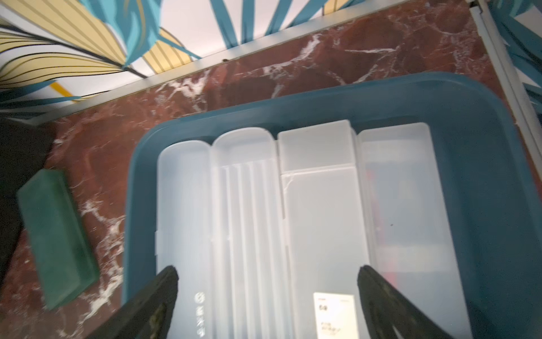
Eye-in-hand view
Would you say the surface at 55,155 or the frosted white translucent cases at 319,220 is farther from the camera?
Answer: Of the surface at 55,155 and the frosted white translucent cases at 319,220, the camera is farther from the surface at 55,155.
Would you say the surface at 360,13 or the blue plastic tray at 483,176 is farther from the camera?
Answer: Of the surface at 360,13 and the blue plastic tray at 483,176, the camera is farther from the surface at 360,13.
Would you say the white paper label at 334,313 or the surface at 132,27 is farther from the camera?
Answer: Of the white paper label at 334,313 and the surface at 132,27, the camera is farther from the surface at 132,27.
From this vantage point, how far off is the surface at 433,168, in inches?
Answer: The camera is separated from the surface at 433,168 by 7.4 inches.
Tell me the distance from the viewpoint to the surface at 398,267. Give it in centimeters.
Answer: The surface at 398,267 appears at a camera distance of 18.2 centimeters.
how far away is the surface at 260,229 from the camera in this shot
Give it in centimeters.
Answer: The depth of the surface at 260,229 is 19.5 centimeters.
